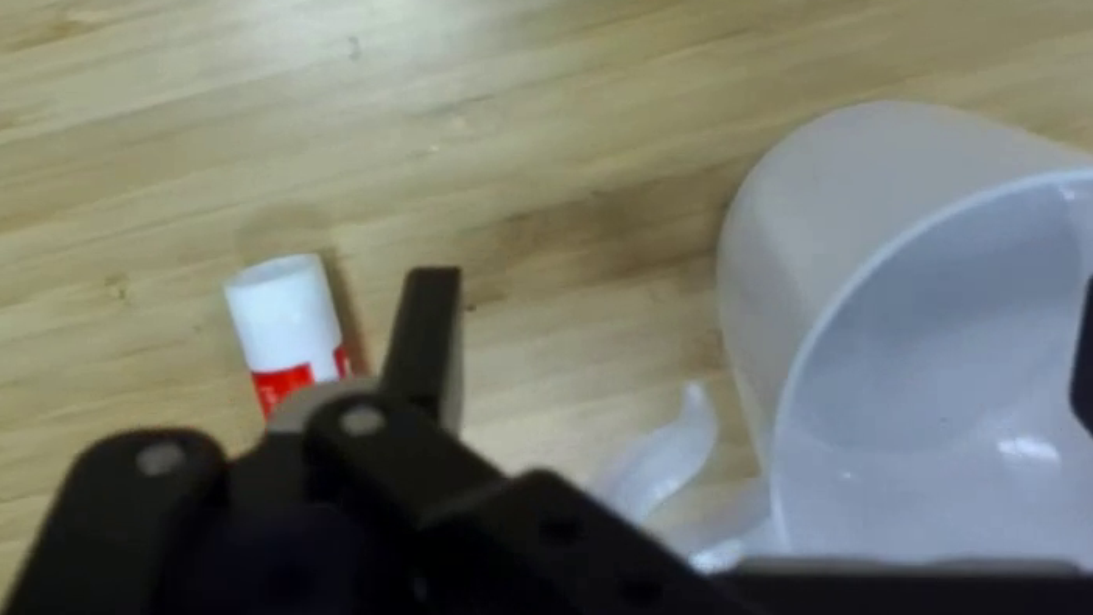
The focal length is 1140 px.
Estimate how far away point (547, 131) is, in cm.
22.0
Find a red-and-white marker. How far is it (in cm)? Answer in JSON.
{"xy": [276, 293], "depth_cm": 21.2}
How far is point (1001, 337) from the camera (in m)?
0.226
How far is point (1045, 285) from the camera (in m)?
0.224
